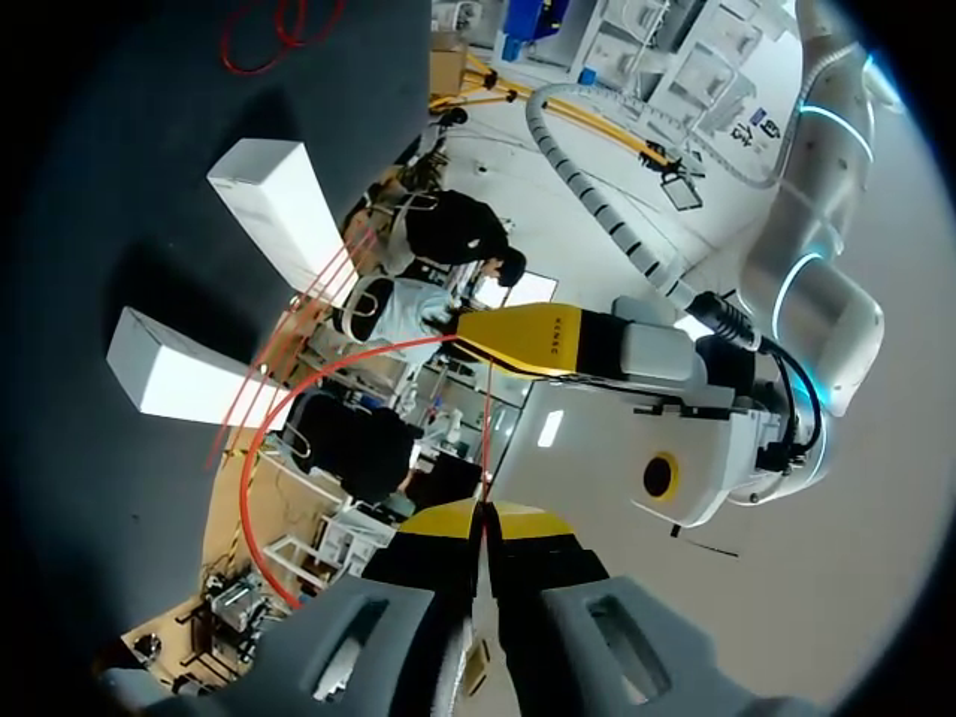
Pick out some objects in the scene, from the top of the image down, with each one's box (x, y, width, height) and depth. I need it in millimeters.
white rectangular box: [208, 139, 149, 167]; 199 mm
white chair: [342, 275, 52, 69]; 1360 mm

